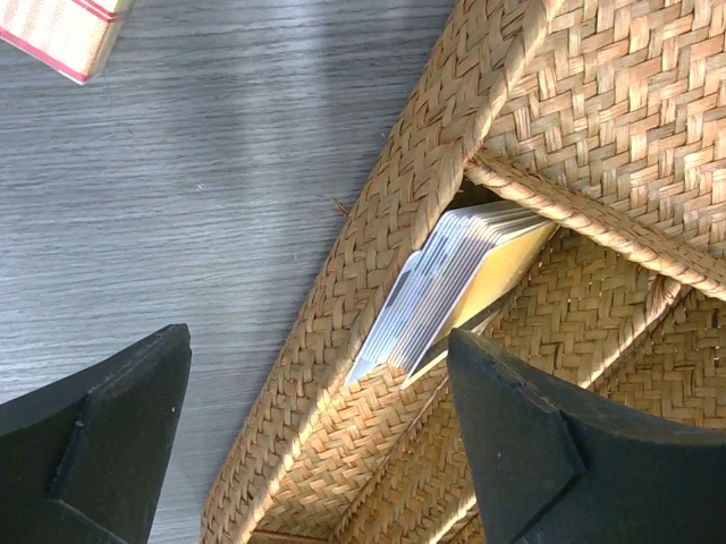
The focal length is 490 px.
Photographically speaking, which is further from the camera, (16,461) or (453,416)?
(453,416)

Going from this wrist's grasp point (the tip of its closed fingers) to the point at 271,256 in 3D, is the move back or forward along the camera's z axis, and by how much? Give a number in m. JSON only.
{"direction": "forward", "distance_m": 0.051}

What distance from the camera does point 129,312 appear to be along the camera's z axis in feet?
0.661

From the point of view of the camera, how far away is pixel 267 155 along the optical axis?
177mm

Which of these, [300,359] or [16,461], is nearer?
[16,461]

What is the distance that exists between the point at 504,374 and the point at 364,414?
158 mm

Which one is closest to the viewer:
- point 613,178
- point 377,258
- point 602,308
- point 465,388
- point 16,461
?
point 16,461

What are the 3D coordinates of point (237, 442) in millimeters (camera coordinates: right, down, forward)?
(-60, 82, 229)

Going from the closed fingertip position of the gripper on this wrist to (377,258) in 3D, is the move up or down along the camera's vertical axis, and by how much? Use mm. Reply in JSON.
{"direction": "up", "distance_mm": 23}

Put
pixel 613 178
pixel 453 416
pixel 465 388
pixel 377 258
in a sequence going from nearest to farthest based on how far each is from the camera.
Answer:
pixel 465 388 → pixel 377 258 → pixel 613 178 → pixel 453 416

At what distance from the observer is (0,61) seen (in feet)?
0.480

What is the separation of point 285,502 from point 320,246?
0.531ft

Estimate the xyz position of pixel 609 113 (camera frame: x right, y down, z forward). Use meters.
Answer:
(0.092, -0.059, 0.190)

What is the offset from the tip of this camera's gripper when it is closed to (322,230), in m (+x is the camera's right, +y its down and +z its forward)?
(-0.002, -0.035, 0.048)

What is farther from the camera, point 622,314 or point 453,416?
point 453,416

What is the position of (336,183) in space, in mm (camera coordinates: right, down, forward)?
(-11, -34, 187)

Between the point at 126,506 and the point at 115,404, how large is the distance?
23 mm

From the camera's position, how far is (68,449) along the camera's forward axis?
7.4 cm

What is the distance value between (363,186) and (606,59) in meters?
0.096

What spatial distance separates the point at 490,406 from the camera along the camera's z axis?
11.2cm

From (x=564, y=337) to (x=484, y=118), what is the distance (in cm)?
10.1

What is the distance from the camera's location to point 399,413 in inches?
10.03

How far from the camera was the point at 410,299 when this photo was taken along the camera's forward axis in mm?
145

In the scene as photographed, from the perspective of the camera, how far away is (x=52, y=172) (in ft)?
0.547

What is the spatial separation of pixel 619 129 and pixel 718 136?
0.140 ft

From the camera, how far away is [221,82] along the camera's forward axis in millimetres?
162

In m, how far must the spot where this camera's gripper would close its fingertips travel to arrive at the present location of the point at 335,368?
0.017
